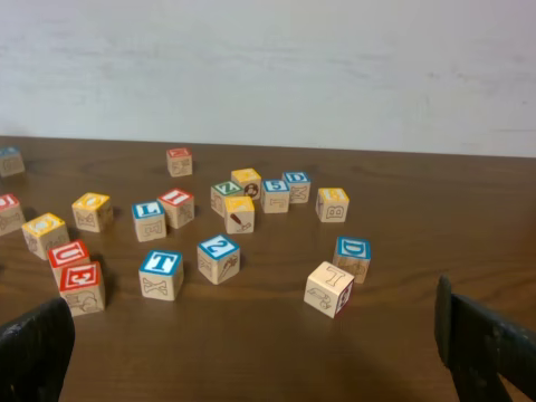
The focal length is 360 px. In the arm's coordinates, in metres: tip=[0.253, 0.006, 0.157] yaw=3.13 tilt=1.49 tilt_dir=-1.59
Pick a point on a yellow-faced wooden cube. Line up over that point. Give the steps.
Yellow-faced wooden cube: pixel (45, 230)
Going straight down, the gripper lands: below the picture
Offset right in the picture ~ -0.196 m
Offset up in the picture ~ 0.221 m
Picture right, in the arm's axes = (cos(yaw), sin(yaw)) = (cos(3.13), sin(3.13)) = (-1.000, 0.012)
Picture up, in the arm's axes = (-sin(yaw), cos(yaw)) = (-0.012, -1.000)
Move = offset right * picture right + offset up * picture up = -0.196 * (-1.000, 0.012) + 0.221 * (-0.012, -1.000) = (0.193, -0.223) m
Target = tip + move = (0.253, 0.006) + (0.193, -0.223) = (0.446, -0.217) m
Length of the move = sqrt(0.193**2 + (-0.223)**2) = 0.295 m
Lined up before moving (within 0.02 m)? 0.295 >= 0.02, so no
